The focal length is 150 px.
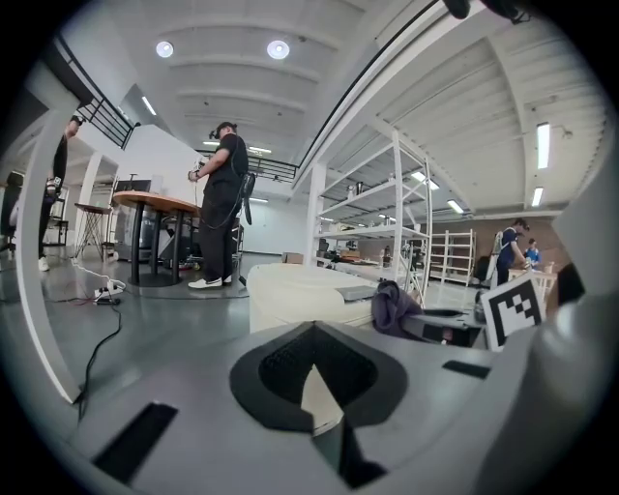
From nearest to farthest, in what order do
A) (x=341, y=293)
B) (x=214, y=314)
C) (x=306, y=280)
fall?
(x=341, y=293)
(x=306, y=280)
(x=214, y=314)

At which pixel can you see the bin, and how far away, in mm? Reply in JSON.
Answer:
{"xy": [290, 290], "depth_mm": 172}

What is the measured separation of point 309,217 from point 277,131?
5.602 meters

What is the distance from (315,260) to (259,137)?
273.41 inches

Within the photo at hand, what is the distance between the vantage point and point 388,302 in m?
0.182

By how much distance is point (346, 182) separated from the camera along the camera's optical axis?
2129 mm

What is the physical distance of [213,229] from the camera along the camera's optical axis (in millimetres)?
1157

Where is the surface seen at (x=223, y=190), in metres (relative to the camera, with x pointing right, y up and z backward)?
(-0.785, 0.521, -1.143)

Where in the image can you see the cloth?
(389,305)

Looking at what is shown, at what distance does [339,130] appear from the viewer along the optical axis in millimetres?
1966

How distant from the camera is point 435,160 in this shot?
2.287 m

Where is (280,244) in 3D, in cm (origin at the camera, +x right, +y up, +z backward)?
(-129.4, 20.3, -607.9)

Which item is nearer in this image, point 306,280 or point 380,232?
point 306,280

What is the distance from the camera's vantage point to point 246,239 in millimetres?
5540

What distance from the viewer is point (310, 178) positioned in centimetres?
376.5

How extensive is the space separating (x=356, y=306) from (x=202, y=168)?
1.607m

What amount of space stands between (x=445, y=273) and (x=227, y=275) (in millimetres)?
6738

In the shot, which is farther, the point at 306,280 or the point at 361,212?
the point at 361,212

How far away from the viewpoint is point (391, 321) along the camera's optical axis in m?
0.177
